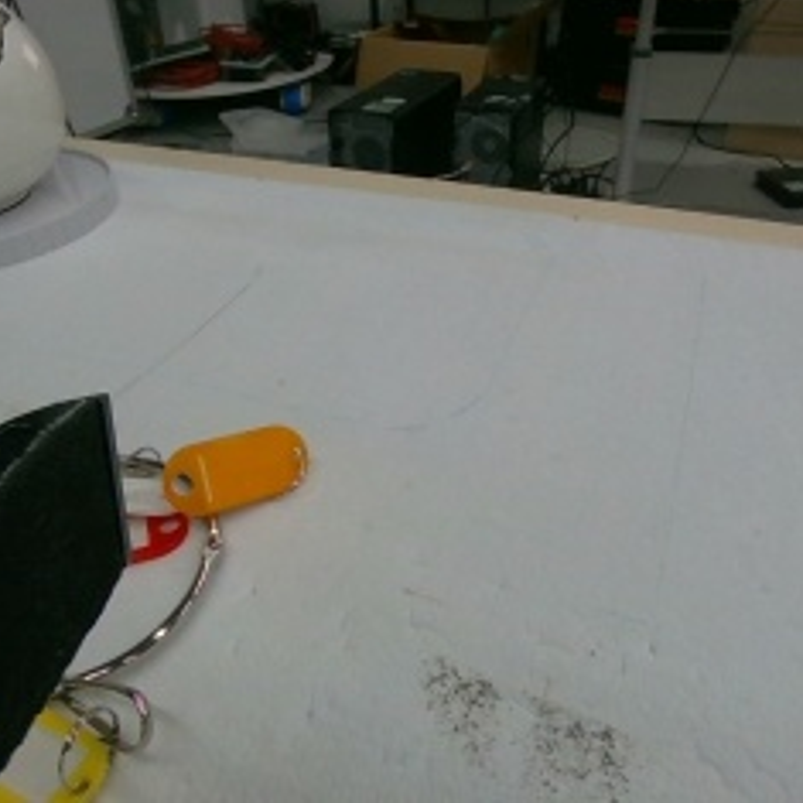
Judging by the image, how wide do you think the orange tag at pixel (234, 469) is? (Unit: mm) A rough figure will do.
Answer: 21 mm.
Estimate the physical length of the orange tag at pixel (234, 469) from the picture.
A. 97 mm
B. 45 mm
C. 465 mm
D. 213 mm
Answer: B. 45 mm
